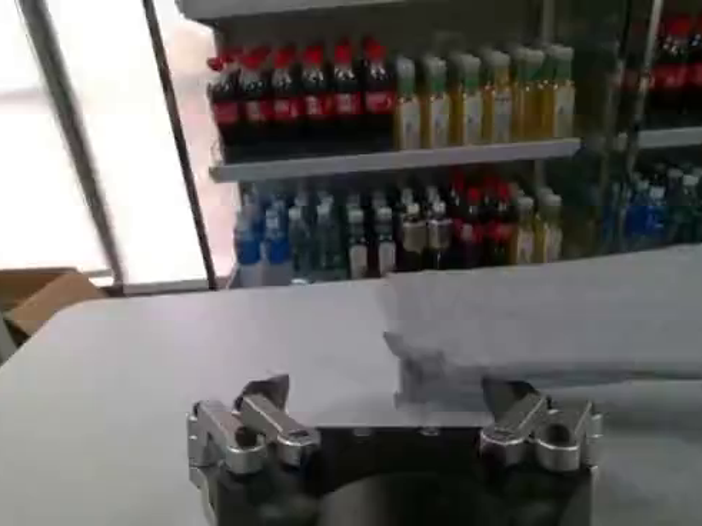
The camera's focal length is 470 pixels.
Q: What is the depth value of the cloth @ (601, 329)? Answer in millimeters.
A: Close to 337 millimeters.
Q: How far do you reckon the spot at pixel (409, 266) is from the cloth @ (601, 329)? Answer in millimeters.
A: About 920 millimeters.
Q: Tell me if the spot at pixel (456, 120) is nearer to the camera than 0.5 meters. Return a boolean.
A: False
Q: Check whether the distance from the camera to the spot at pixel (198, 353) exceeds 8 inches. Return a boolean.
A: True
